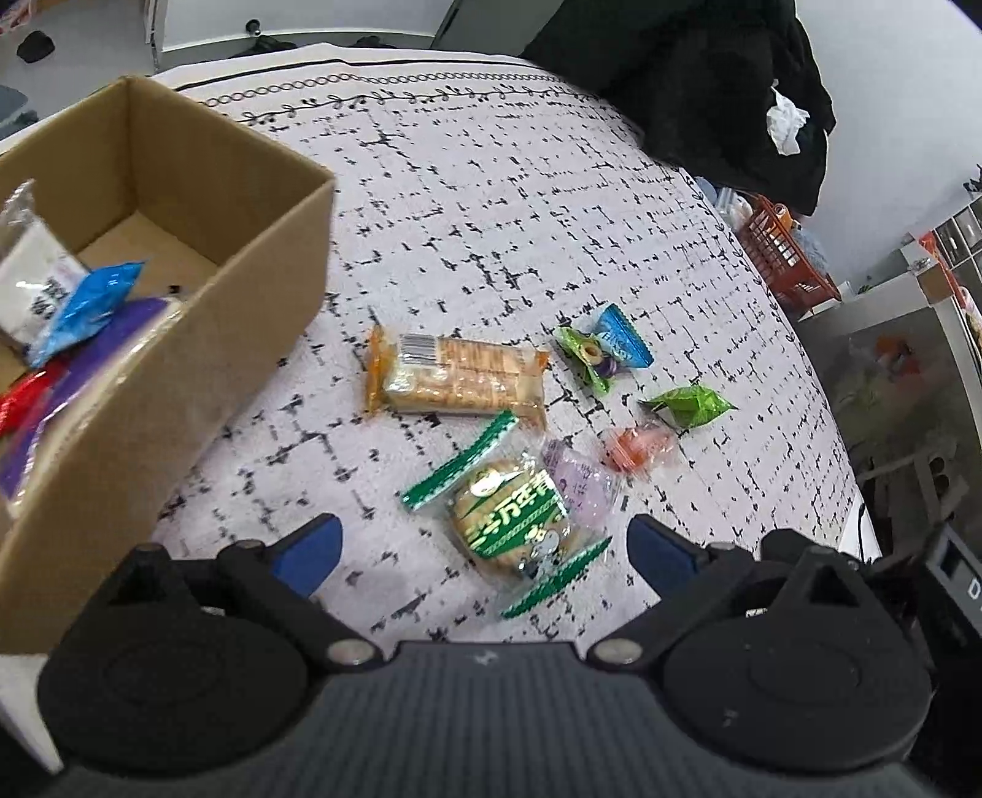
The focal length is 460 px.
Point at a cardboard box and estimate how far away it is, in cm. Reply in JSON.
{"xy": [203, 343], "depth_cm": 11.9}
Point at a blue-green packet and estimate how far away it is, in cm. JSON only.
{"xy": [607, 353], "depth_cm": 26.4}
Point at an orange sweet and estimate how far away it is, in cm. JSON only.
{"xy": [638, 447], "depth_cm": 24.0}
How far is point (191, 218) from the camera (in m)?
0.183
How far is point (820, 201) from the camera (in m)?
0.631
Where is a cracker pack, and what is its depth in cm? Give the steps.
Location: (461, 381)
Edge pixels: (365, 367), (543, 385)
Size in the image = sqrt((543 - 365)^2 + (385 - 367)^2) = 179 px
Physical size: about 9.1 cm
Depth = focal length * physical size / size in the image = 460 * 9.1 / 179 = 23.4 cm
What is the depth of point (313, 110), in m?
0.280
